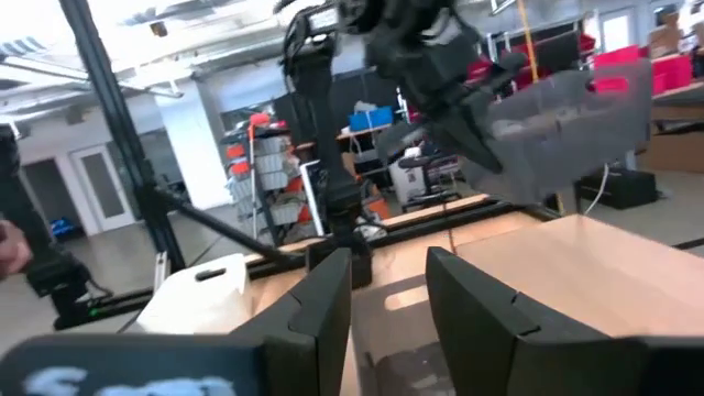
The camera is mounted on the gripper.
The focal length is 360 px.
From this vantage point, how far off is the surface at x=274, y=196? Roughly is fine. Around 8 ft.
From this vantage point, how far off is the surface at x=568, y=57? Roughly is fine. Around 10 ft.
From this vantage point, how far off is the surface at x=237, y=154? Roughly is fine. Around 8 ft.
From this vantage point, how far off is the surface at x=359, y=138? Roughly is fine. Around 12 ft.
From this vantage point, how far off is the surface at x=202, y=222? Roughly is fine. Around 2 ft.
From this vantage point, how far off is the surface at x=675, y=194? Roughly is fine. Around 8 ft.
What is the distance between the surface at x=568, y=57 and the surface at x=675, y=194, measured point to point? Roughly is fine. Straight line: 5 ft.
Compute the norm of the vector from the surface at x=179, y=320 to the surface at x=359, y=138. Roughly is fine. My estimate is 11 ft.
